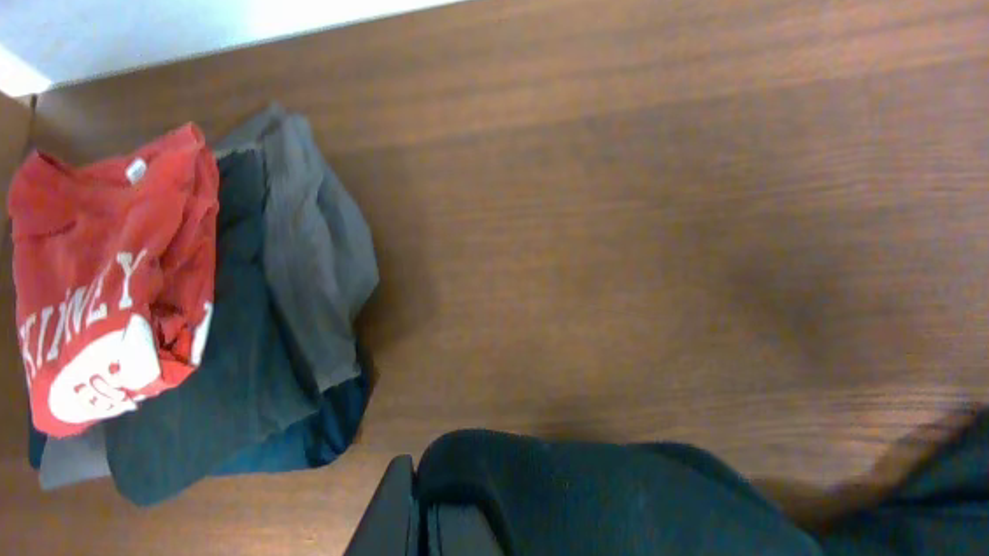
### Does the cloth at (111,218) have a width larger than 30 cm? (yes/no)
No

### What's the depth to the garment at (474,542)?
6.5 cm

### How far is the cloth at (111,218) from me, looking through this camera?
39.8 cm

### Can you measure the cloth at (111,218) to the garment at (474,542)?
41.2 cm

